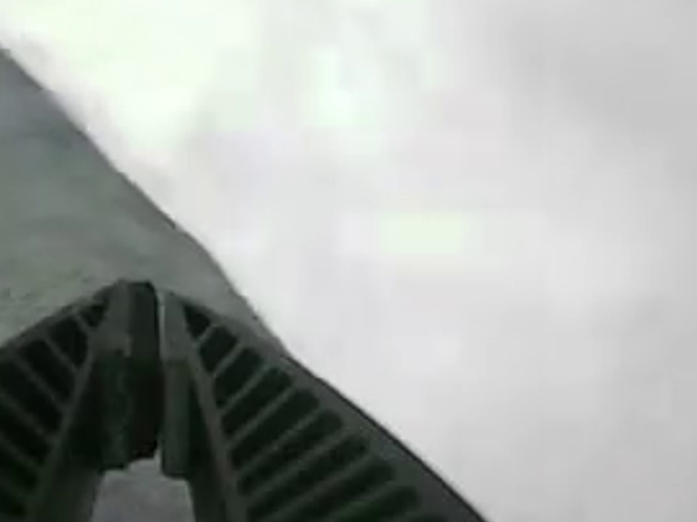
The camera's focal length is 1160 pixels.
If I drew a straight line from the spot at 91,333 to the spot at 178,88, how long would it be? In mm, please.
88 millimetres
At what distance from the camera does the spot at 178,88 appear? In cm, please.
20.2 centimetres
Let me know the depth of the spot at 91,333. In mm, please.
122 millimetres
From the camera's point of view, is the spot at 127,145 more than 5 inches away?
Yep
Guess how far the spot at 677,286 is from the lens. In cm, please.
23.0 centimetres
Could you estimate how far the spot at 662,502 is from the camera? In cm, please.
26.0 centimetres
